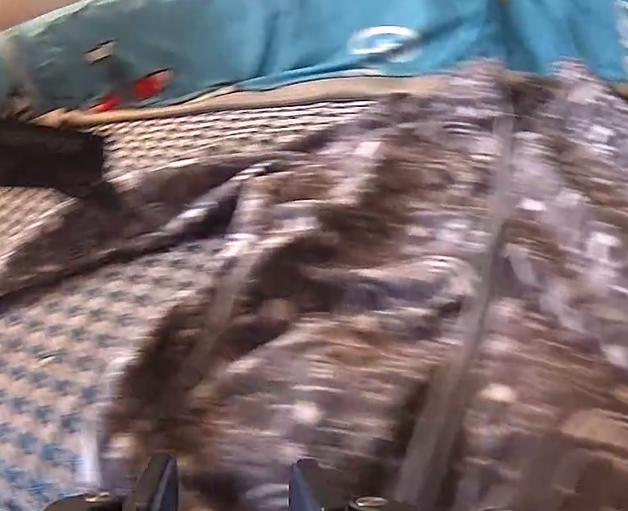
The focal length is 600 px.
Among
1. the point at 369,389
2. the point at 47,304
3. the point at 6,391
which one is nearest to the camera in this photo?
the point at 369,389

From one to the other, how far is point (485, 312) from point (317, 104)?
0.395 m

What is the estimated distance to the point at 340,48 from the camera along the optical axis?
2.222 feet

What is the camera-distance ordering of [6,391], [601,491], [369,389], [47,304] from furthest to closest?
[47,304] > [6,391] > [369,389] > [601,491]

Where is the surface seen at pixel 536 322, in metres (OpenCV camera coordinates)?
(0.131, 0.036, 0.337)

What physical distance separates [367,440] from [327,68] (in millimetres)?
517

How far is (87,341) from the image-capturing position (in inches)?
16.30

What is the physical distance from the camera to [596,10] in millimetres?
553

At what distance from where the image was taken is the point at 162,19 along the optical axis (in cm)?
74.7

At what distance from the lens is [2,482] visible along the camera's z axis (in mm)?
324

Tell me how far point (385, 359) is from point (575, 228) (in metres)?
0.177

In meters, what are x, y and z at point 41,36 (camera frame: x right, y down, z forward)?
(-0.399, -0.347, 0.814)

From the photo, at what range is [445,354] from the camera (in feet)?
1.076

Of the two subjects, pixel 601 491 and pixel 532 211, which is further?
pixel 532 211

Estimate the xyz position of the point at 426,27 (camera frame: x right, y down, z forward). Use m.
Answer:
(0.129, -0.251, 0.627)

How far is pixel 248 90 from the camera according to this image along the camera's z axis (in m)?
0.740

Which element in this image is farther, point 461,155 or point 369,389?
point 461,155

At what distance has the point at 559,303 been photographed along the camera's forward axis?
0.348 m

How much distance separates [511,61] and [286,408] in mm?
479

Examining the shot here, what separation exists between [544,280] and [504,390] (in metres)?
0.102

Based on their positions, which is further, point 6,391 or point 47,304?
point 47,304

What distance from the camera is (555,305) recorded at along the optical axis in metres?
0.345

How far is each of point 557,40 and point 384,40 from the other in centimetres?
19.3
